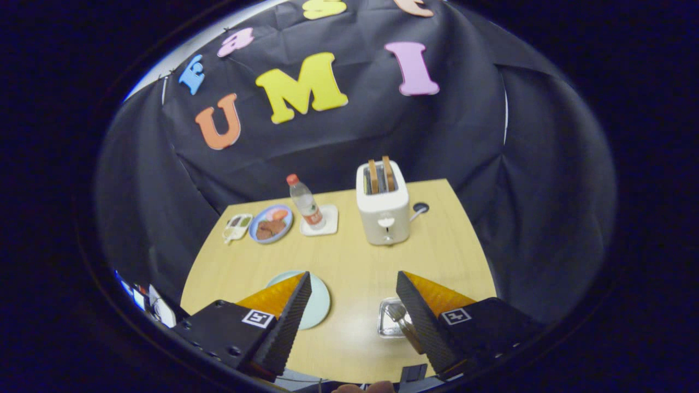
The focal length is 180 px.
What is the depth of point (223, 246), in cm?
57.3
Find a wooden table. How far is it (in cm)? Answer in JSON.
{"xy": [355, 256], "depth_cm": 47.0}
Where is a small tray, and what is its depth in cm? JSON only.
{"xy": [237, 226], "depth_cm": 64.1}
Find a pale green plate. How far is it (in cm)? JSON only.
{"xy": [319, 303], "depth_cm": 35.8}
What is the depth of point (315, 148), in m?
0.723
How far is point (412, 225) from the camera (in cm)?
51.1
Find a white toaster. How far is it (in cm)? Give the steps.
Location: (383, 210)
Edge pixels: (358, 208), (409, 194)
Apparent size = √((409 - 358)² + (208 - 194)²) = 53 px
Physical size ≈ 11.7 cm
Distance = focal length × physical size / apparent size = 180 × 11.7 / 53 = 39.7 cm
